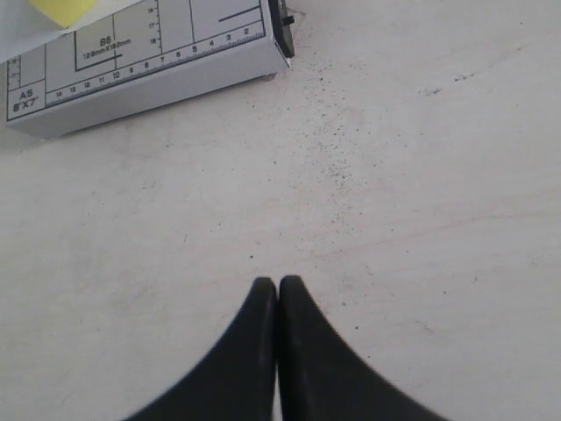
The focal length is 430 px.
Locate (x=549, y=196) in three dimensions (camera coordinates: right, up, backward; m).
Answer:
(0.122, -0.002, -0.198)

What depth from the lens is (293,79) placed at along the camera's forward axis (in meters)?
0.251

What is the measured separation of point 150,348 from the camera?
0.805ft

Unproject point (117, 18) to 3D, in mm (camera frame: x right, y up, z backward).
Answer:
(-94, 100, -252)

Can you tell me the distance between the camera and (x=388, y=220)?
0.218 meters

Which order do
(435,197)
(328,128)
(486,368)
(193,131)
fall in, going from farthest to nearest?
(193,131) > (328,128) > (435,197) > (486,368)

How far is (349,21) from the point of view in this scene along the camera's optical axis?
24.7 cm

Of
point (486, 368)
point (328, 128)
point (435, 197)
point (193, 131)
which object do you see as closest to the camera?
point (486, 368)

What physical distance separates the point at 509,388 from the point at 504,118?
0.122 meters

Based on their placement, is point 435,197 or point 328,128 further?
point 328,128

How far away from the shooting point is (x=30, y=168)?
30.1 cm

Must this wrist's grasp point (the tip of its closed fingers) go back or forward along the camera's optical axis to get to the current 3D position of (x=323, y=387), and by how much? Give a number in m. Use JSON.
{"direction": "back", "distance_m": 0.053}

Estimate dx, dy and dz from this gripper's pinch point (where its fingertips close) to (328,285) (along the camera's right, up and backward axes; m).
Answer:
(0.026, -0.016, -0.101)

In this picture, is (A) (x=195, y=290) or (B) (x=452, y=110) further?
(A) (x=195, y=290)

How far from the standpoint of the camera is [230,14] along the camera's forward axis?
228mm

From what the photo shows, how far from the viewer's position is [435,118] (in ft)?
0.725

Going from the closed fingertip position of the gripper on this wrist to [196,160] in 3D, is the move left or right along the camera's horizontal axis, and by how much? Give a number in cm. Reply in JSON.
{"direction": "left", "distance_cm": 4.9}

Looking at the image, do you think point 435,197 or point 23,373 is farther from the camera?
point 23,373

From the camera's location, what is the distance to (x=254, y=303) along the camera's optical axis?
0.098m

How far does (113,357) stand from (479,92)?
0.245 metres

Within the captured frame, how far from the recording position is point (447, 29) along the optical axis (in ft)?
0.749

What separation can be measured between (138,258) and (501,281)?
196 mm

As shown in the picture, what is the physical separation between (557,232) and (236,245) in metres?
0.156

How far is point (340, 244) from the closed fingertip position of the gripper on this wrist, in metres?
0.108

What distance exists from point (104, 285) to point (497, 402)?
0.216 metres

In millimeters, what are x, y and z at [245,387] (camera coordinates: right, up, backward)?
(-5, -30, -67)

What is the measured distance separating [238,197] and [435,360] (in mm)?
129
